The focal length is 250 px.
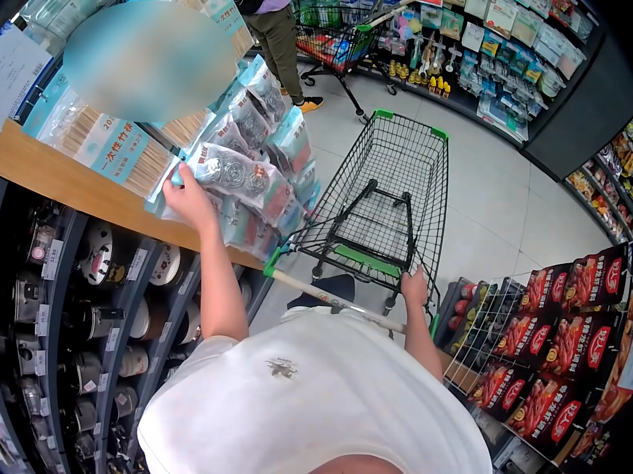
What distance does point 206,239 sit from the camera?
40.4 cm

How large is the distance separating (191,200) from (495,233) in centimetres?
186.9

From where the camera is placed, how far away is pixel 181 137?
0.354 meters

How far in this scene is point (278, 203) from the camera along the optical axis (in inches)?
33.19

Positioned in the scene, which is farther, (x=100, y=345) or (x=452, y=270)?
(x=452, y=270)

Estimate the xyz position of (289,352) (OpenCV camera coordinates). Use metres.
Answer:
(-0.032, 0.145, 0.280)

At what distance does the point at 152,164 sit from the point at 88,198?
171 mm

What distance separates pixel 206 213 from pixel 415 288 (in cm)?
54.8

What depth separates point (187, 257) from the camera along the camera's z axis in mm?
764

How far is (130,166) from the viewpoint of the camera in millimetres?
287

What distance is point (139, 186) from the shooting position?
1.060 ft

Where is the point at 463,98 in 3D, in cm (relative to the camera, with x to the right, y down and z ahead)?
(129.1, -119.0, 157.2)

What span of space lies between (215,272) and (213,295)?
0.141 ft

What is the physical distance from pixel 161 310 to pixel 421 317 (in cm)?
86.4

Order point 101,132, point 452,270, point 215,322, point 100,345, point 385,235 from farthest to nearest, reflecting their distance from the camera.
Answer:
point 452,270
point 385,235
point 100,345
point 215,322
point 101,132

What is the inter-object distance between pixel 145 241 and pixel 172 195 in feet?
0.963

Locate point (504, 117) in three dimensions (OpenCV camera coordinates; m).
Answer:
(1.670, -1.045, 1.472)

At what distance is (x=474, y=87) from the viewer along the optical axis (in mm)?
1395

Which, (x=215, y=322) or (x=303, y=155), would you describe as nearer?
(x=215, y=322)

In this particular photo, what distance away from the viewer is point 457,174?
1534 mm

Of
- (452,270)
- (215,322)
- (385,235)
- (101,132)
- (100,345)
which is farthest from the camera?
(452,270)

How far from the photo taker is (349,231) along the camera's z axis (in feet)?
3.986
